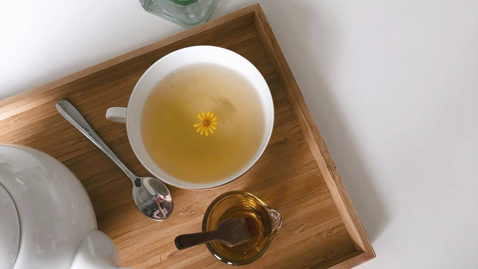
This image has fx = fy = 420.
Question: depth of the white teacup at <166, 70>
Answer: 0.333 m

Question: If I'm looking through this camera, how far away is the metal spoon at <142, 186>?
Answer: 0.330 m

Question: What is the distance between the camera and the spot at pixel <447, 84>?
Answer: 0.382 m

